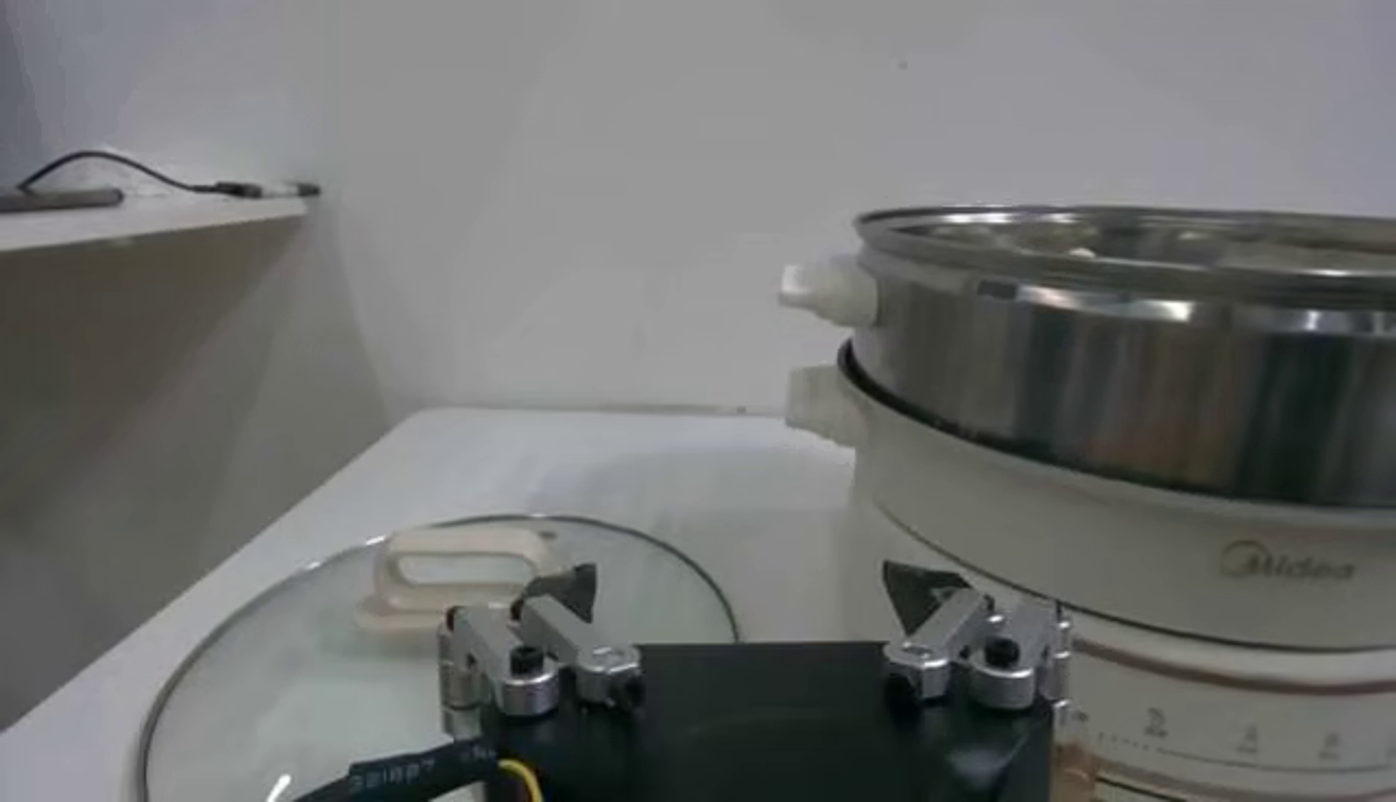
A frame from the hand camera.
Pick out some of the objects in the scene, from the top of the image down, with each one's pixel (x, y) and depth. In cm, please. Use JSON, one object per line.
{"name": "stainless steel steamer pot", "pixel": [1231, 354], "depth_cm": 21.3}
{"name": "white electric cooker", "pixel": [1168, 428], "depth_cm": 22.6}
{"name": "glass pot lid", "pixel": [293, 689], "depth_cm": 35.2}

